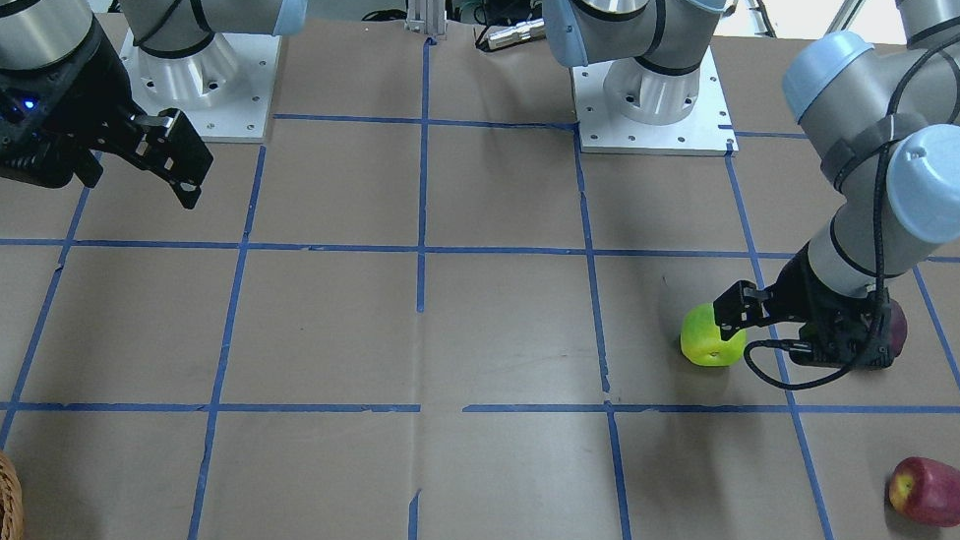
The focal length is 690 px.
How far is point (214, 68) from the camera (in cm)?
104.4
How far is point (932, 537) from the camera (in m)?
0.80
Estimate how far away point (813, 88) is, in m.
0.56
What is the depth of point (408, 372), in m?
0.87
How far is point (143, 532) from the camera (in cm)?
76.5
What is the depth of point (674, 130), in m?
1.09
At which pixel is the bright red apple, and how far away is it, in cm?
(930, 491), 76.2 cm
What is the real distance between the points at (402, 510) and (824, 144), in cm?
57.1
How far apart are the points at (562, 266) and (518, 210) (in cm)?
11.2
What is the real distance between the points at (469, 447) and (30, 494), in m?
0.50
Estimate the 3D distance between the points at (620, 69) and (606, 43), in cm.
16.3
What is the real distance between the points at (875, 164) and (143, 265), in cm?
86.7
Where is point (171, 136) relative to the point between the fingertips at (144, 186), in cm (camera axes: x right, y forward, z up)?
6.6, -9.6, 2.0
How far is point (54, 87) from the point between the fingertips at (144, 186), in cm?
16.1
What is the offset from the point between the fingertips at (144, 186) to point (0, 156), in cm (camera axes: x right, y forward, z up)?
-0.1, -17.9, -1.3
